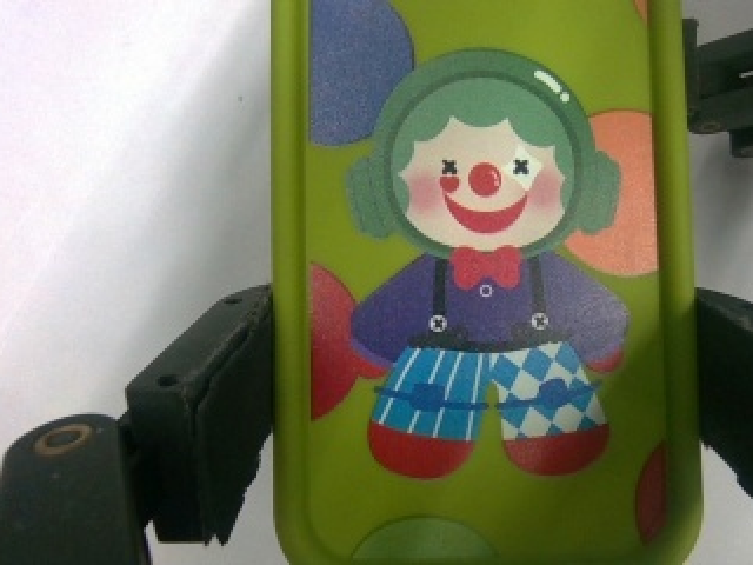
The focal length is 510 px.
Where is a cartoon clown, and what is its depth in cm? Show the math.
Pixel: (488, 328)
Opposite edges: (480, 50), (492, 414)
Size in pixels = sqrt((492 - 480)**2 + (414 - 50)**2) = 364 px
Real size ~ 6.1 cm
Depth = focal length * real size / size in pixels = 510 * 6.1 / 364 = 8.5 cm
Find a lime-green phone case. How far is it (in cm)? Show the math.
Pixel: (488, 429)
Opposite edges: (273, 284), (690, 279)
Size in pixels = sqrt((690 - 273)**2 + (284 - 279)**2) = 417 px
Real size ~ 7.0 cm
Depth = focal length * real size / size in pixels = 510 * 7.0 / 417 = 8.6 cm
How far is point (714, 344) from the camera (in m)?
0.083
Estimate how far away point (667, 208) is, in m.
0.087
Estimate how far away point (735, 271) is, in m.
0.163
